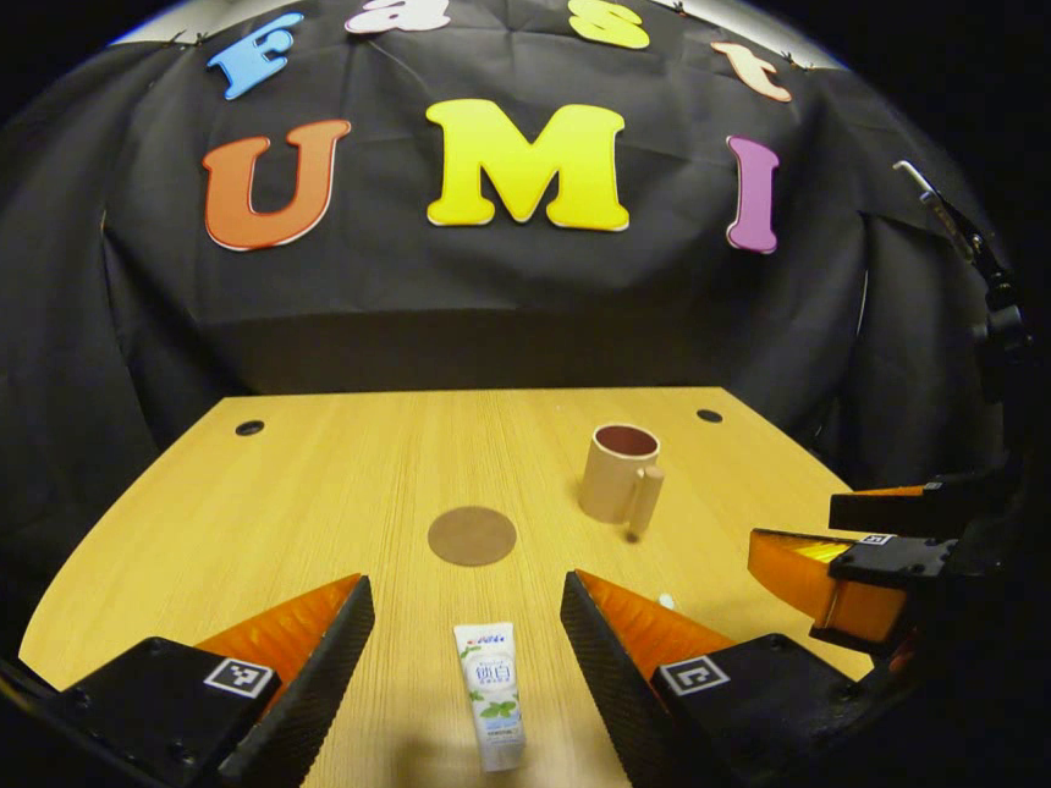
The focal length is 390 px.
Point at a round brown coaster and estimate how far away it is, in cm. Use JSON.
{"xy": [471, 534], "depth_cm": 37.6}
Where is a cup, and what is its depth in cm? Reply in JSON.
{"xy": [621, 472], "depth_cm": 35.9}
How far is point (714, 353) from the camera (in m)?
0.710
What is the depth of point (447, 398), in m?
0.678
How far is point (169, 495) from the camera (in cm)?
38.7
